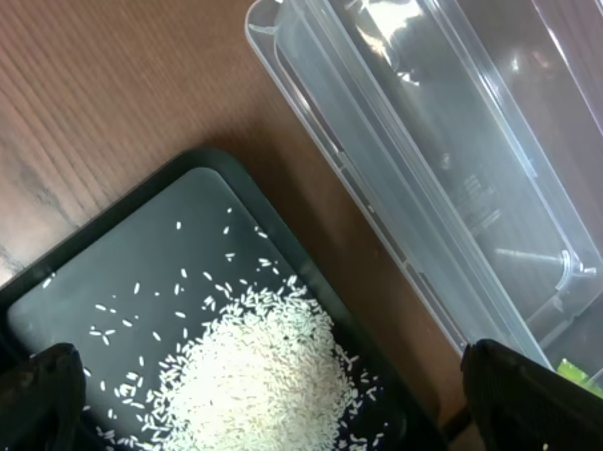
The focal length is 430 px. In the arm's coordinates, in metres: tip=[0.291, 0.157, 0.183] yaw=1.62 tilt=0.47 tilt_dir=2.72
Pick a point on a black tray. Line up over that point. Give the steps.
Black tray: pixel (132, 249)
Spot straight below the gripper: (201, 252)
Error right in the image ≈ -0.044 m
Error up in the image ≈ 0.003 m
Image right, in the arm's axes = (cos(yaw), sin(yaw)) = (cos(1.62), sin(1.62)) = (-0.049, 0.999)
Image up, in the arm's axes = (-sin(yaw), cos(yaw)) = (-0.999, -0.049)
Move = error right * image right + error up * image up = -0.044 * (-0.049, 0.999) + 0.003 * (-0.999, -0.049) = (-0.001, -0.044) m
New position = tip + move = (0.291, 0.157) + (-0.001, -0.044) = (0.290, 0.113) m
Distance to move = sqrt((-0.001)^2 + (-0.044)^2) = 0.044 m
Lined up before moving (within 0.02 m)? 0.044 >= 0.02, so no
